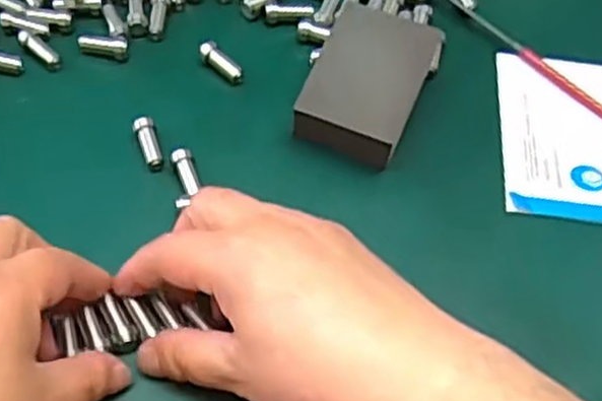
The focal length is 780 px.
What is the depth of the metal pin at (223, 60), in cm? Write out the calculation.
Edges: (199, 44), (240, 82)
Real size ~ 2.9 cm
Apparent size = sqrt((240 - 199)**2 + (82 - 44)**2) = 56 px
Depth = focal length * real size / apparent size = 780 * 2.9 / 56 = 40.4 cm
